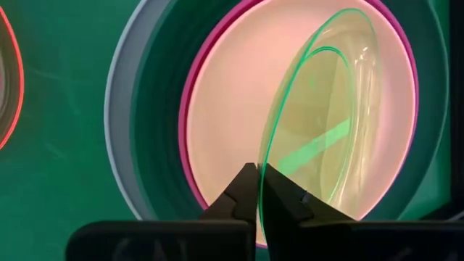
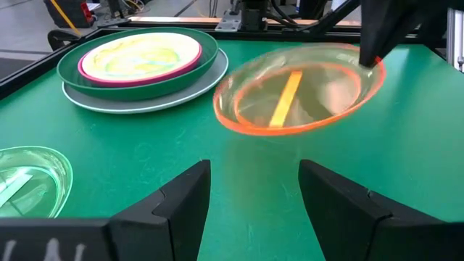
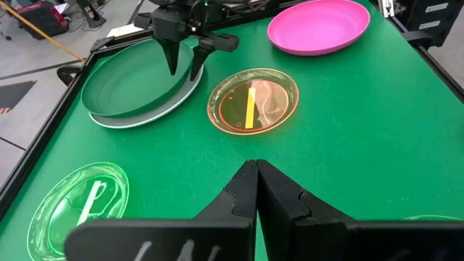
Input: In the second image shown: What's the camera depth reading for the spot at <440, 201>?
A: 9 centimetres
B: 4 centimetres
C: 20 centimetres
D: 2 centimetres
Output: C
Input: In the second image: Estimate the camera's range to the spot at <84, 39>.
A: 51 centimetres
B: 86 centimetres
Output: A
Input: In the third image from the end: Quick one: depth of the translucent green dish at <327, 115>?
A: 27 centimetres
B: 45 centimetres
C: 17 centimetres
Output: C
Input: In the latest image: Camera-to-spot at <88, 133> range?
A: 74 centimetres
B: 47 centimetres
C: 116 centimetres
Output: B
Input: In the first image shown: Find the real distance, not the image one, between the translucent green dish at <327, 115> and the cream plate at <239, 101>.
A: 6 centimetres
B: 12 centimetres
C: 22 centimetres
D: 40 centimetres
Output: A
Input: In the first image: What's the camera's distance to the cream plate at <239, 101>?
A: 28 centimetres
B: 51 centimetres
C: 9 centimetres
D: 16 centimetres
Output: D
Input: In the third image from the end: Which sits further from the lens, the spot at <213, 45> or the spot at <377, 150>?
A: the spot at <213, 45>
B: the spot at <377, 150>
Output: B
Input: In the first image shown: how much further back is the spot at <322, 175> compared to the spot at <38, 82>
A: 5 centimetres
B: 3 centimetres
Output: B
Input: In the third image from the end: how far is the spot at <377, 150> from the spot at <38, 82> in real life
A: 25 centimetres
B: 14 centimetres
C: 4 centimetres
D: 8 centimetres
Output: A
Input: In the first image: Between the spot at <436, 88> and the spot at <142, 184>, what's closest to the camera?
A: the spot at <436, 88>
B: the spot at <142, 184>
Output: B
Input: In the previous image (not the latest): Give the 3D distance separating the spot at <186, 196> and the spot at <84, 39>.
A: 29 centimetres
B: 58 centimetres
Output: B
